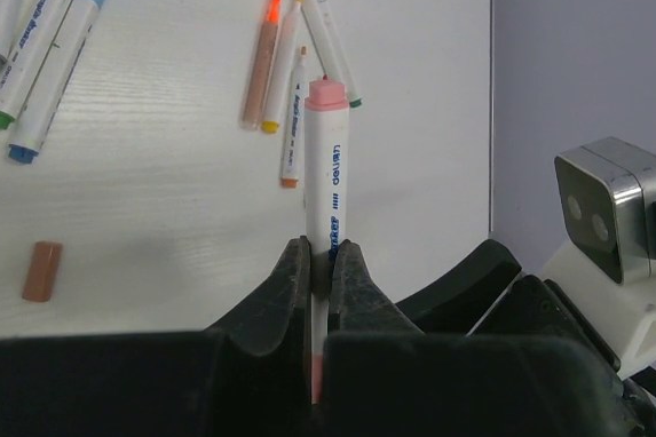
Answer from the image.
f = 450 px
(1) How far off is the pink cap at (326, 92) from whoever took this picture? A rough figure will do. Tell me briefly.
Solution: From where the picture was taken, the pink cap at (326, 92) is about 12 centimetres away.
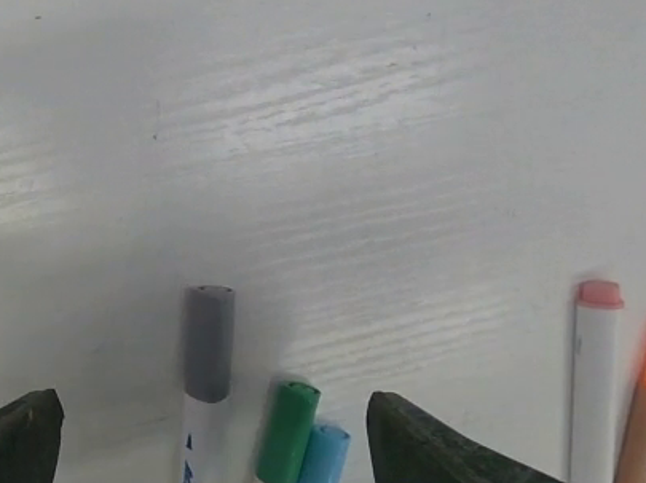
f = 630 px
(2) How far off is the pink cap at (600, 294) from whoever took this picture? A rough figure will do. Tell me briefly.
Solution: From where the picture was taken, the pink cap at (600, 294) is about 19 centimetres away.
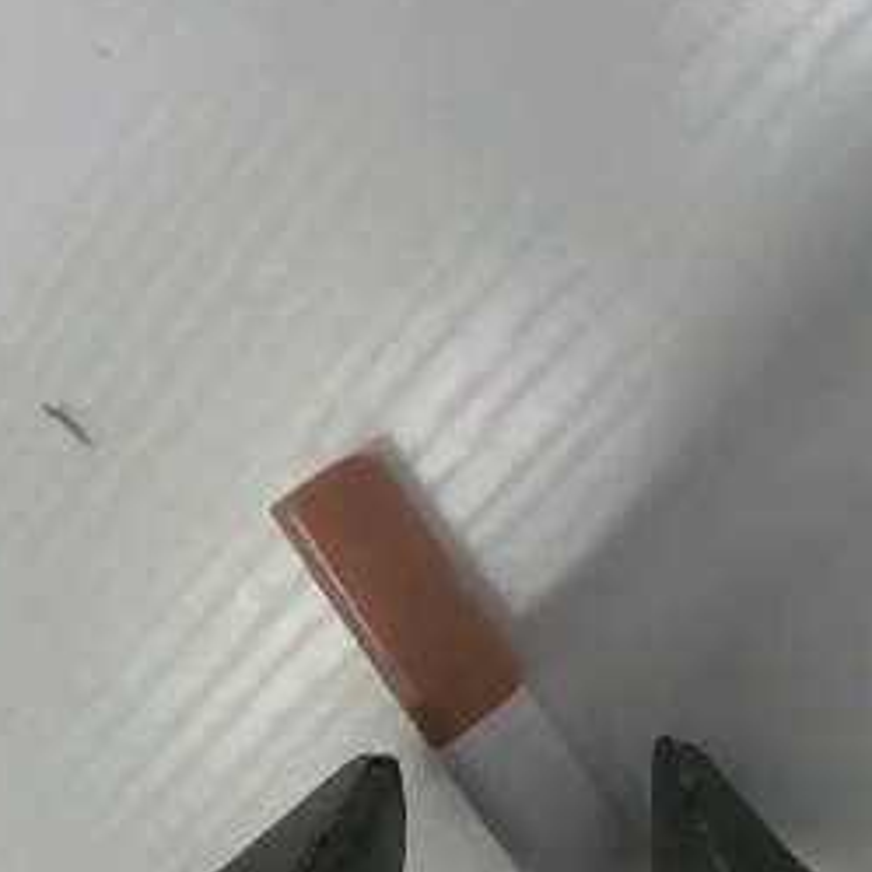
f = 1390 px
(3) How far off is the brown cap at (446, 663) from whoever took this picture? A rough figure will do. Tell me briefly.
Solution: From where the picture was taken, the brown cap at (446, 663) is about 14 centimetres away.
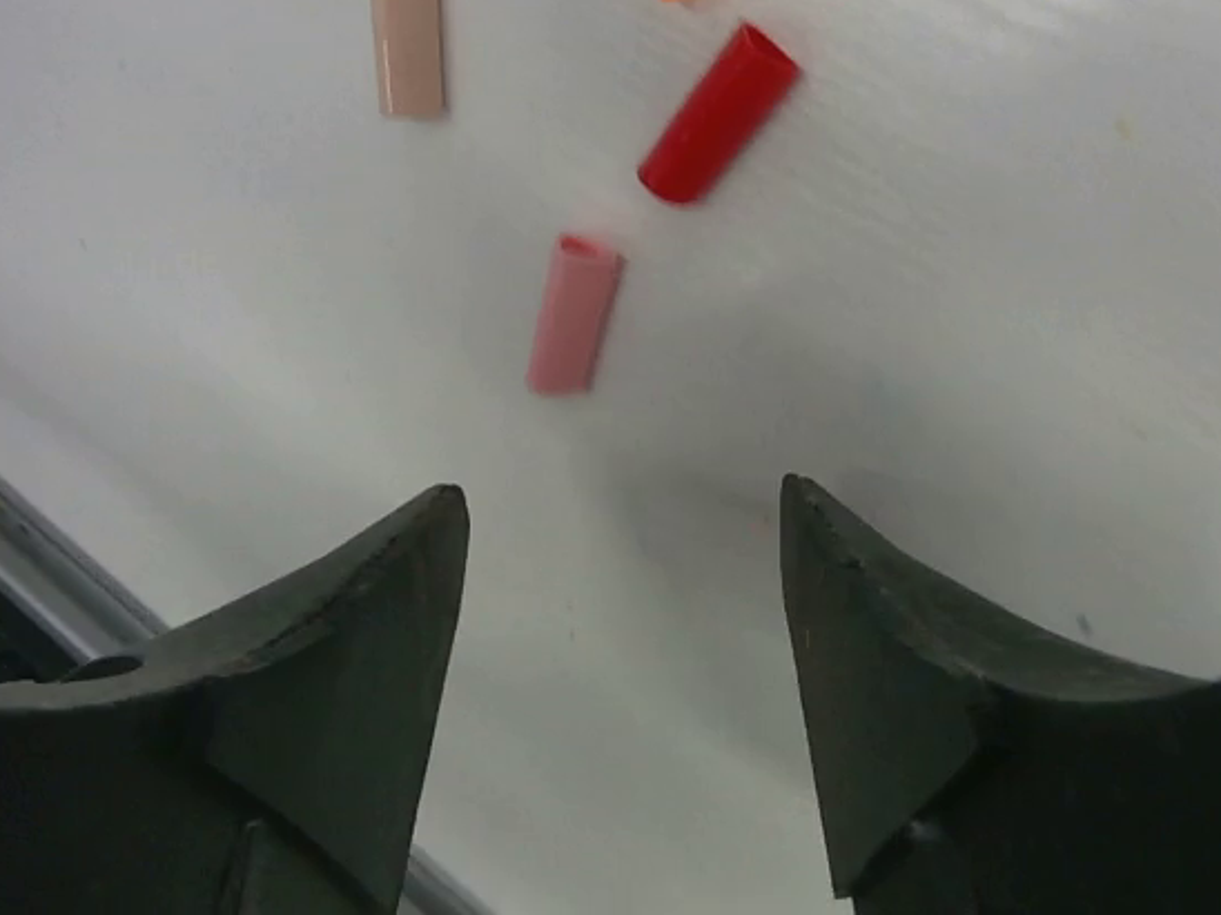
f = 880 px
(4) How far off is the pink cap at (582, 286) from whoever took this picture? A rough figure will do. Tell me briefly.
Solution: From where the picture was taken, the pink cap at (582, 286) is about 17 centimetres away.
